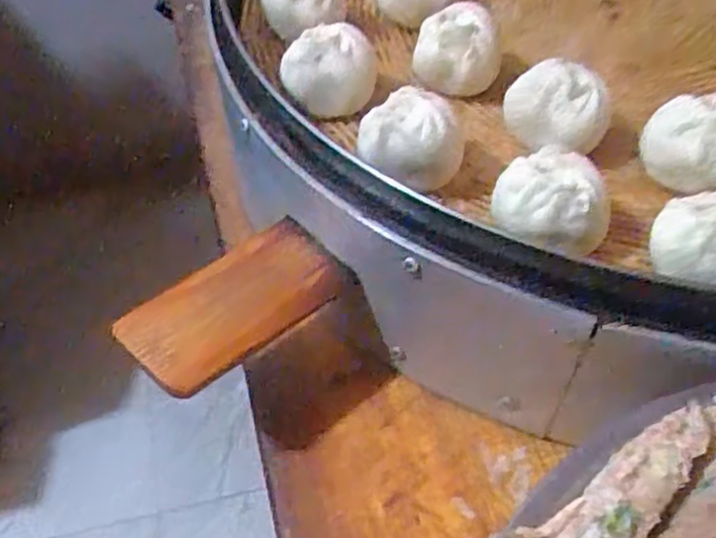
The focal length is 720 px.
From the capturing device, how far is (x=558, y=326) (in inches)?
9.67

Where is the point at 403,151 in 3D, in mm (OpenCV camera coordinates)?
(17, -45, 277)

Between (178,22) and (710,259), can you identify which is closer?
(710,259)

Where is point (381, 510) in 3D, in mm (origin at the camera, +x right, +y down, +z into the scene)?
(10, 97, 289)

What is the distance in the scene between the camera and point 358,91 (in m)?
0.312

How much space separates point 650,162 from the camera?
29.3 centimetres

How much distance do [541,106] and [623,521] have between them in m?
0.173

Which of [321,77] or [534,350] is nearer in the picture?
[534,350]

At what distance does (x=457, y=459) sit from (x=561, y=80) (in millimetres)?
161

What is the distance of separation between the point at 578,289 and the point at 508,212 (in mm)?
44

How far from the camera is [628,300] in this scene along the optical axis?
231 mm

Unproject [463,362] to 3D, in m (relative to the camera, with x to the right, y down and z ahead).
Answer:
(0.043, 0.038, 0.293)

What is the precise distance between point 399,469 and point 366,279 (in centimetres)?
8.1

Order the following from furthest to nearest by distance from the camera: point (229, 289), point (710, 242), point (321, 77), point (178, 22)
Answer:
point (178, 22), point (321, 77), point (229, 289), point (710, 242)

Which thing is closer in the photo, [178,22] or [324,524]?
[324,524]

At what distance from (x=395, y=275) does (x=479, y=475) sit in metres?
0.093

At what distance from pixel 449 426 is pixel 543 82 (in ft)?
0.491

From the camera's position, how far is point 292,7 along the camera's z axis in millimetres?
348

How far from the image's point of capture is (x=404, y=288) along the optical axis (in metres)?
0.274

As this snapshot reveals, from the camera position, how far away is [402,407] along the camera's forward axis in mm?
316

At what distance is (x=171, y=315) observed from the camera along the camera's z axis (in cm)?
27.4

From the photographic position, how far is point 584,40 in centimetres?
37.1

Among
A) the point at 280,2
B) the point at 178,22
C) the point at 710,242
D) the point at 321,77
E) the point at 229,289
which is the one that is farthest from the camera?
the point at 178,22
